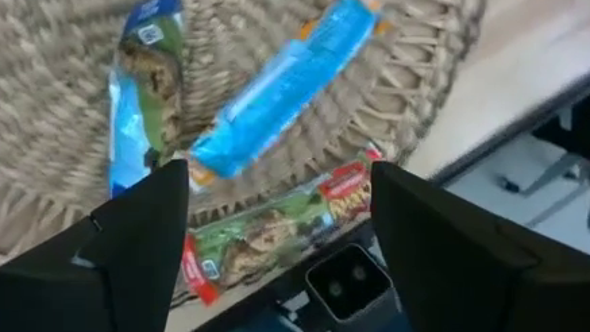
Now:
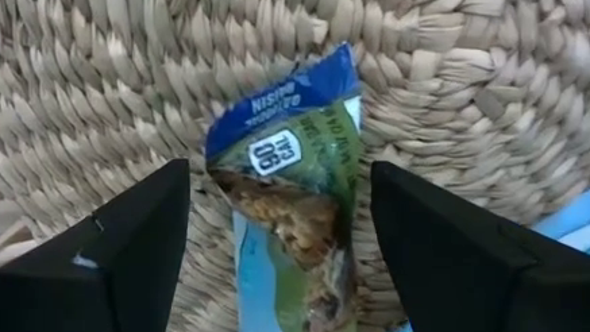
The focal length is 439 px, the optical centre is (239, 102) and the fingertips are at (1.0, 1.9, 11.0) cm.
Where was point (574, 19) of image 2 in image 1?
out of view
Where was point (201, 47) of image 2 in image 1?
out of view
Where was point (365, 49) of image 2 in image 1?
out of view
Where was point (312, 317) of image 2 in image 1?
[167, 128]
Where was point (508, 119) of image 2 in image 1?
[233, 23]
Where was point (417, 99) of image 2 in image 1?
[187, 14]
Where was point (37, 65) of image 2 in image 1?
out of view
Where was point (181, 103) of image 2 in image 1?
[51, 27]
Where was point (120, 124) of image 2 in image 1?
[9, 44]
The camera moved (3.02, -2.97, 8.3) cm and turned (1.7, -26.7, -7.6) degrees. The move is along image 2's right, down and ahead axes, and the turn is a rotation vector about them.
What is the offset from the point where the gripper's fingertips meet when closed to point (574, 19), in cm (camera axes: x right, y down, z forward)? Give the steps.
Same point in image 1: out of view, so can't triangulate
Depth ≈ 9.6 cm
Right of the camera = (x - centre x) * depth / focal length = (574 - 239) * 9.6 / 439 = 7.3 cm
Down from the camera = (y - centre y) * depth / focal length = (19 - 102) * 9.6 / 439 = -1.8 cm
From the fingertips = (right, down, depth) - fingertips = (7.3, -1.8, 9.6) - (1.0, 1.9, 11.0) = (6.3, -3.7, -1.4) cm
Would closing now pinch that exact spot? no
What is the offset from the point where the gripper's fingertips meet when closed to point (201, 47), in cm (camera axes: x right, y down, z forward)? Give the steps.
Same point in image 1: out of view, so can't triangulate
Depth ≈ 10.5 cm
Right of the camera = (x - centre x) * depth / focal length = (201 - 239) * 10.5 / 439 = -0.9 cm
Down from the camera = (y - centre y) * depth / focal length = (47 - 102) * 10.5 / 439 = -1.3 cm
From the fingertips = (right, down, depth) - fingertips = (-0.9, -1.3, 10.5) - (1.0, 1.9, 11.0) = (-1.9, -3.2, -0.5) cm
Would closing now pinch that exact spot? no
